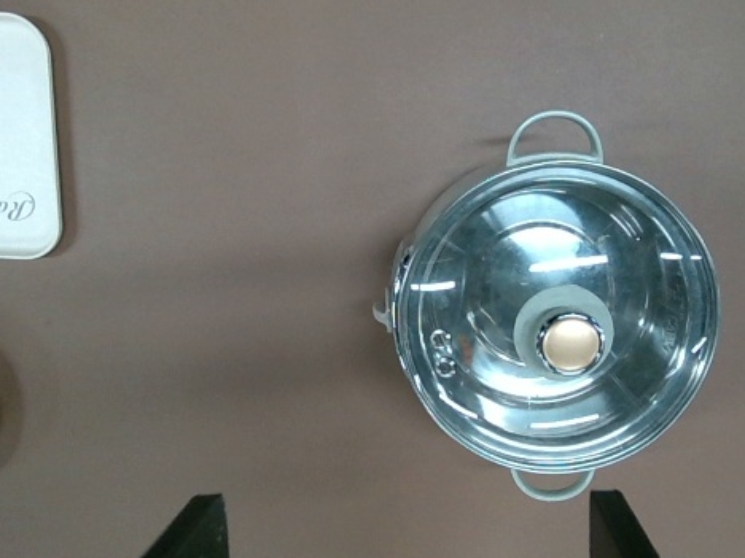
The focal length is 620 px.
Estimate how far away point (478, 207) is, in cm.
47.0
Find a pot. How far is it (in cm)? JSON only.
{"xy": [549, 309], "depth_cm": 42.3}
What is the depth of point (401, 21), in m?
0.552
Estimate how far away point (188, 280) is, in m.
0.595
